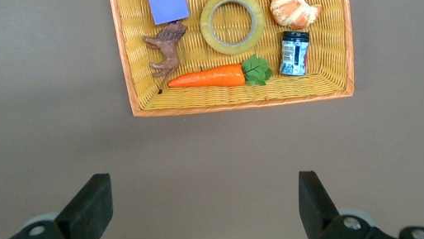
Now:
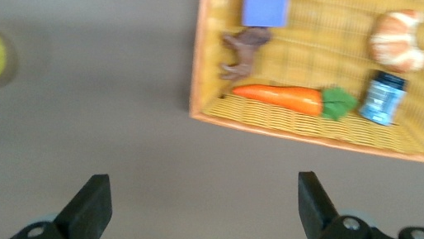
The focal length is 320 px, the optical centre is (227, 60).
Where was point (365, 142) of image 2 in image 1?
[290, 95]
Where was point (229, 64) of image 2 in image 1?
[158, 63]
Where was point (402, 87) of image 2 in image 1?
[305, 39]
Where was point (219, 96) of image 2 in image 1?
[157, 92]
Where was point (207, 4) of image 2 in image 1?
[118, 16]
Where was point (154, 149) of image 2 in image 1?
[117, 157]
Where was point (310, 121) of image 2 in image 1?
[241, 91]
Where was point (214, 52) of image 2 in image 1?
[140, 55]
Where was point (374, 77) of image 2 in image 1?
[283, 38]
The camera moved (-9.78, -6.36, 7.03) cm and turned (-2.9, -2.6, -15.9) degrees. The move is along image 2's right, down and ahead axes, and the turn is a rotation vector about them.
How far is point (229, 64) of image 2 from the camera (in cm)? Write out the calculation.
Same point in image 1: (158, 63)
Lens distortion: small
Without the rotation = (158, 63) rotated by (2.9, 2.6, 15.9) degrees = (177, 30)
Disparity in x = 177 - 229 = -52 px
Pixels from centre = 177 - 227 = -50 px
Depth = (focal length · move right - pixels from centre · move ahead) / disparity = (320 · (-9.78) - (-50) · 7.03) / (-52) = (-3129.6 - (-351.5)) / (-52) = -2778.1 / (-52) = 53.4 cm
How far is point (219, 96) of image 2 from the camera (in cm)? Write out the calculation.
Same point in image 1: (157, 92)
Lens distortion: small
Without the rotation = (157, 92) rotated by (2.9, 2.6, 15.9) degrees = (168, 58)
Disparity in x = 168 - 219 = -51 px
Pixels from centre = 168 - 227 = -59 px
Depth = (focal length · move right - pixels from centre · move ahead) / disparity = (320 · (-9.78) - (-59) · 7.03) / (-51) = (-3129.6 - (-414.77)) / (-51) = -2714.83 / (-51) = 53.2 cm
